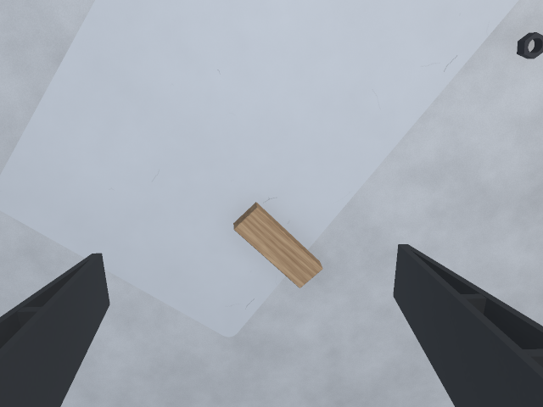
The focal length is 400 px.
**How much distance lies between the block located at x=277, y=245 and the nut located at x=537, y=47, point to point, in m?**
0.247 m

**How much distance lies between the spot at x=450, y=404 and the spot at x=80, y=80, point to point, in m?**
0.473 m

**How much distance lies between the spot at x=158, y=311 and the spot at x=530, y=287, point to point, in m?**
0.350 m

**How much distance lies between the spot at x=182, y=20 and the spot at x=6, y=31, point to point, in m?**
0.126 m

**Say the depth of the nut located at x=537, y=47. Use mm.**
315 mm

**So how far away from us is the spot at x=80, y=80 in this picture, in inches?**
11.5 in

